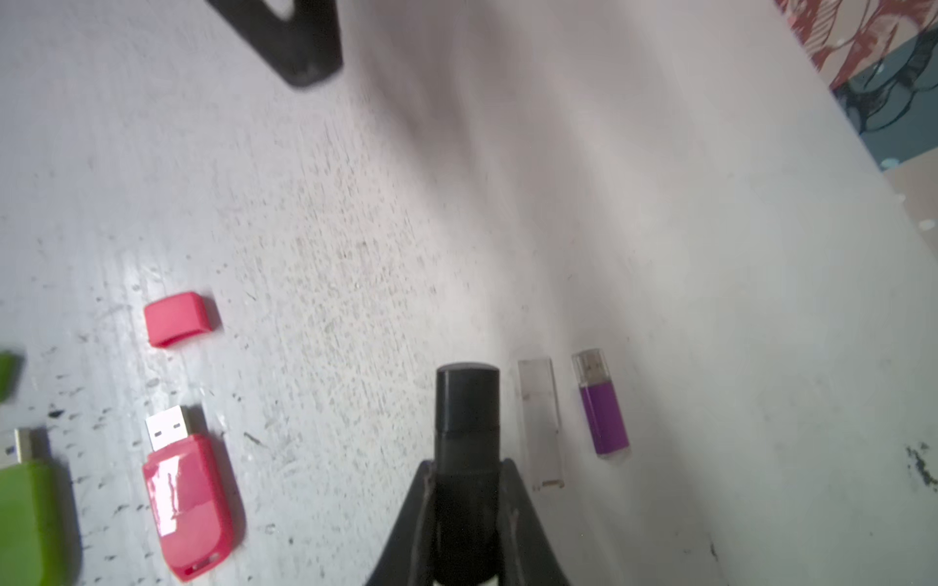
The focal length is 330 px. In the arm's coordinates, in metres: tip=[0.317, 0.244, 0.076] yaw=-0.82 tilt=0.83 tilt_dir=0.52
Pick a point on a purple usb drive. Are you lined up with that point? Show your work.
Purple usb drive: at (597, 391)
Spot straight below the gripper: (467, 478)
Gap right in the image ≈ 0.081 m
Gap up in the image ≈ 0.027 m
Image right, in the arm's axes = (cos(yaw), sin(yaw)) = (cos(-0.82), sin(-0.82)) = (0.682, -0.731)
Image up, in the arm's axes = (-sin(yaw), cos(yaw)) = (0.731, 0.682)
Move = gap right * image right + gap up * image up = 0.081 * (0.682, -0.731) + 0.027 * (0.731, 0.682) = (0.075, -0.041) m
Goal = tip + move = (0.317, 0.244) + (0.075, -0.041) = (0.392, 0.203) m
Distance to move = sqrt(0.075^2 + (-0.041)^2) = 0.085 m
Lined up (within 0.02 m)? 0.085 >= 0.02, so no
